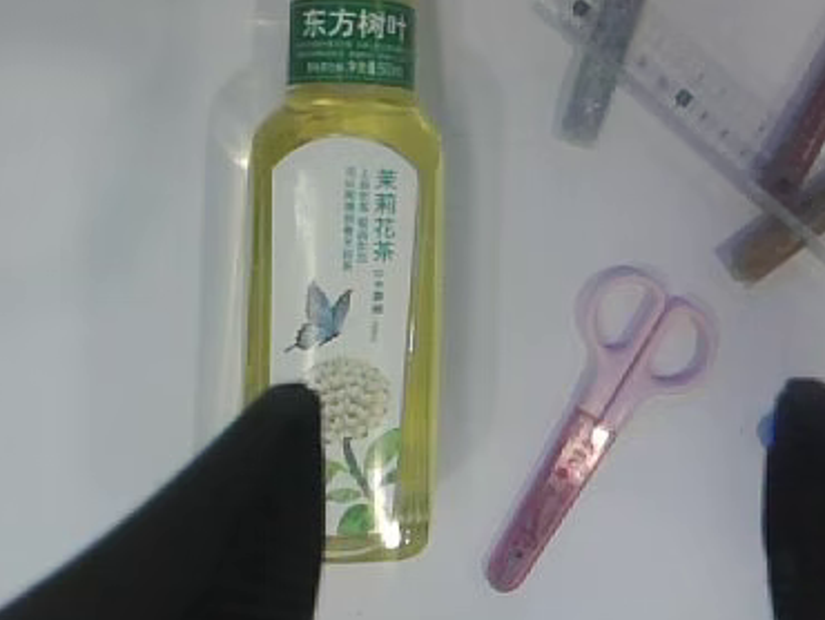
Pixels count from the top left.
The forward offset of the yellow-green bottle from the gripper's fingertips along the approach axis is 209mm.
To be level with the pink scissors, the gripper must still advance 250mm.
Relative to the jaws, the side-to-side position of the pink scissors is 31mm to the right.
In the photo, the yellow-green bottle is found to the left of the gripper.
